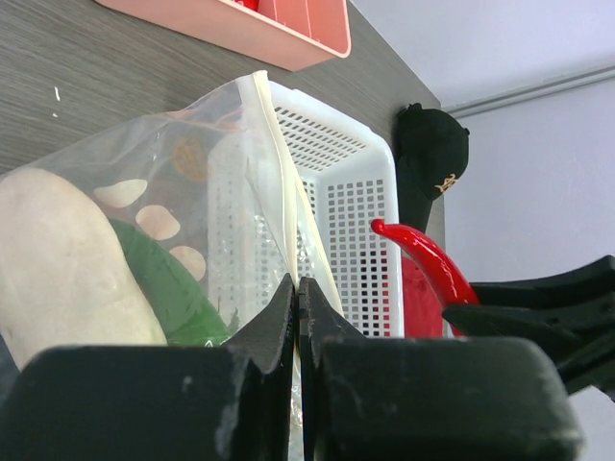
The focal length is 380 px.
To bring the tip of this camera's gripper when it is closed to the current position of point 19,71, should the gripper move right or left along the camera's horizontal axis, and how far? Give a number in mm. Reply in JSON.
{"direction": "left", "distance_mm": 208}

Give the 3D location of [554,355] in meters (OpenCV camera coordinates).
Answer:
(0.180, 0.090, 0.272)

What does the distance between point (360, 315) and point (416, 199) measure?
334 mm

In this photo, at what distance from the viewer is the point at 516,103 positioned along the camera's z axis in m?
0.929

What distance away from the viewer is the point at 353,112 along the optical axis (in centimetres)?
64.5

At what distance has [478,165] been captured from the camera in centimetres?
96.3

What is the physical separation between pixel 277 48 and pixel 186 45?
10.2 centimetres

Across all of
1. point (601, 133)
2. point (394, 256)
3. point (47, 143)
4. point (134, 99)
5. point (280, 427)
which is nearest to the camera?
point (280, 427)

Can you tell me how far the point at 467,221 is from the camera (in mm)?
956

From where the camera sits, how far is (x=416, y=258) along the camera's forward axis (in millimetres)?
316

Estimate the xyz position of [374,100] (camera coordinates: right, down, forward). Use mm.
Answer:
(124, -250, 710)

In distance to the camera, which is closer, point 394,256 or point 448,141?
point 394,256

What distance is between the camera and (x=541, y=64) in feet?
2.713

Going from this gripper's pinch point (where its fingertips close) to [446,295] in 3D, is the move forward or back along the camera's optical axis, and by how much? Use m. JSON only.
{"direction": "forward", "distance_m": 0.169}

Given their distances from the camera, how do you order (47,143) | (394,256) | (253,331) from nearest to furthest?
1. (253,331)
2. (47,143)
3. (394,256)

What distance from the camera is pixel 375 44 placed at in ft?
2.411

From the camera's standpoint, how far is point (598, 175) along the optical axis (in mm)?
804

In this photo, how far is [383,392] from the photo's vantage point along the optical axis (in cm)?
3.1

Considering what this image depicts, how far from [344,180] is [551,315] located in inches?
12.32

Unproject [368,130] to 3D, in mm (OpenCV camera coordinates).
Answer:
(73, -124, 458)

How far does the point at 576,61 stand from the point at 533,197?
0.300 m

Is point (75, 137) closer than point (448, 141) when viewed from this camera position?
Yes

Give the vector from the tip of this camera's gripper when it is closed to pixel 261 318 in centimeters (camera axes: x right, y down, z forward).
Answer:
(-0.8, 0.4, -5.4)

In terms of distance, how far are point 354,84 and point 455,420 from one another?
0.688m

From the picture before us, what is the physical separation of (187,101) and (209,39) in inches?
2.94

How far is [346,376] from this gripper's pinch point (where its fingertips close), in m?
0.117

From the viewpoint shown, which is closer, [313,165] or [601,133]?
[313,165]
